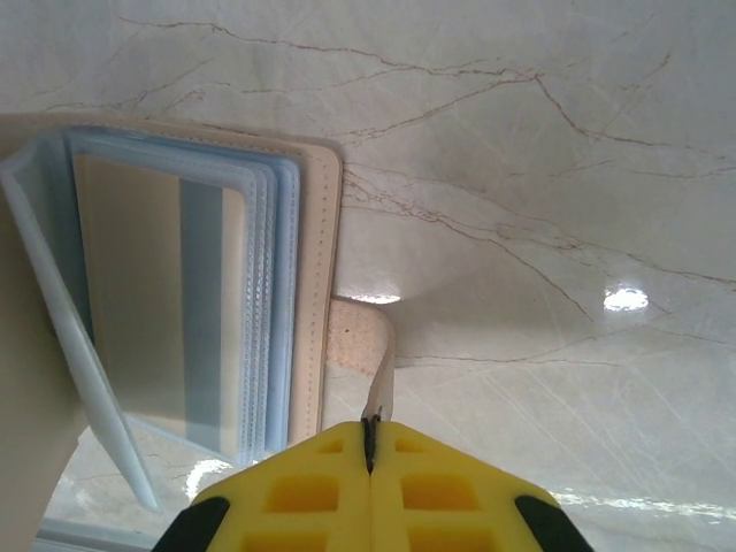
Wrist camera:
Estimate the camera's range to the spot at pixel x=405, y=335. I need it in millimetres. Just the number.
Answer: 127
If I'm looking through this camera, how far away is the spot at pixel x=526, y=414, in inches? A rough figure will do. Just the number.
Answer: 5
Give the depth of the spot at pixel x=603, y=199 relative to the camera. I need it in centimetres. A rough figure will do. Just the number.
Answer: 10
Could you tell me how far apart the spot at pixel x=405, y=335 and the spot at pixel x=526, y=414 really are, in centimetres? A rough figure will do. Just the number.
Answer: 4
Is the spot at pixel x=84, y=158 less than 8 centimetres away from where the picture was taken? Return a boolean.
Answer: false
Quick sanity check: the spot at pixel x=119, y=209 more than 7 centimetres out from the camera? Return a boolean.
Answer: true
